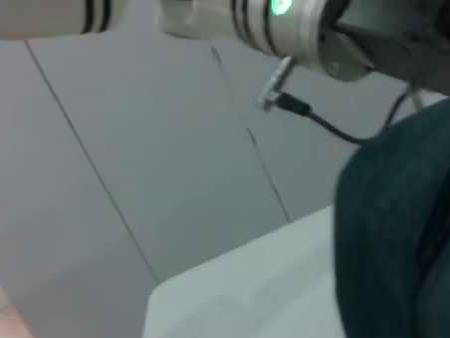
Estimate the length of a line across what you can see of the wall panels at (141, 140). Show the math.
Actual size ≈ 31.7 cm
Edge pixels: (94, 164), (228, 97)
Size in the image = √((228 − 94)² + (164 − 97)²) = 150 px
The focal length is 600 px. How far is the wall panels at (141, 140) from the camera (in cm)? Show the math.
Depth = focal length × actual size / size in the image = 600 × 31.7 / 150 = 126.8 cm
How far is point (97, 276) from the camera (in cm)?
141.4
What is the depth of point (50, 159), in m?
1.276
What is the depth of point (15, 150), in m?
1.265
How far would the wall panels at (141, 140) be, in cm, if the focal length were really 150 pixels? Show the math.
Depth = focal length × actual size / size in the image = 150 × 31.7 / 150 = 31.7 cm
